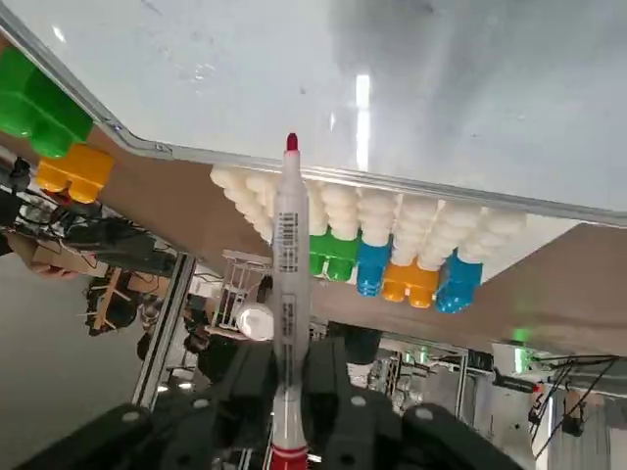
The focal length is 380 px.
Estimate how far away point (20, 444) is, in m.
3.49
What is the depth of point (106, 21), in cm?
18.2
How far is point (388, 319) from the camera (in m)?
1.23
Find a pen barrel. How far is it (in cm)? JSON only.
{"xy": [285, 294], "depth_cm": 12.6}
